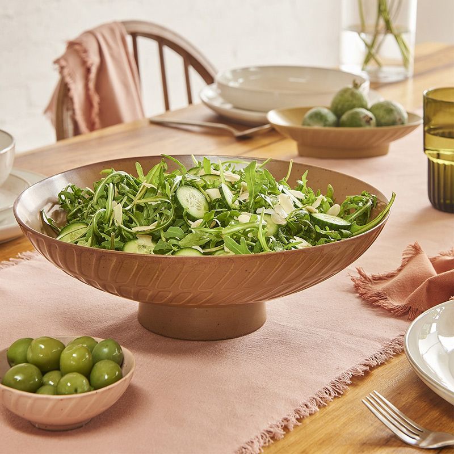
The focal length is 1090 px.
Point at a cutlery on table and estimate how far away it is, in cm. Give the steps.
Position in the image: (215, 126)
Edges: (150, 119), (270, 129)
Size in pixels = sqrt((270 - 150)^2 + (129 - 119)^2) = 120 px
True size: about 17.5 cm
Distance = focal length * true size / size in pixels = 1090 * 17.5 / 120 = 159.0 cm
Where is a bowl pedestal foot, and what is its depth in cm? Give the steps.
Position in the image: (202, 320)
Edges: (139, 320), (265, 319)
Size in pixels = sqrt((265 - 139)^2 + (320 - 319)^2) = 126 px
True size: about 11.8 cm
Distance = focal length * true size / size in pixels = 1090 * 11.8 / 126 = 102.1 cm
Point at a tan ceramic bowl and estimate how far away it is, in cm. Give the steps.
Position in the image: (196, 277)
Edges: (25, 235), (360, 255)
Size in pixels = sqrt((360 - 25)^2 + (255 - 235)^2) = 336 px
True size: about 29.9 cm
Distance = focal length * true size / size in pixels = 1090 * 29.9 / 336 = 97.0 cm
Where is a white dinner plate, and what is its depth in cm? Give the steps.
Position in the image: (244, 114)
Edges: (207, 105), (382, 99)
Size in pixels = sqrt((382 - 207)^2 + (105 - 99)^2) = 175 px
True size: about 26.5 cm
Distance = focal length * true size / size in pixels = 1090 * 26.5 / 175 = 165.1 cm
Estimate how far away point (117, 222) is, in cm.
100.0
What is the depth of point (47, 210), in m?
1.074
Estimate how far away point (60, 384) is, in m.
0.903
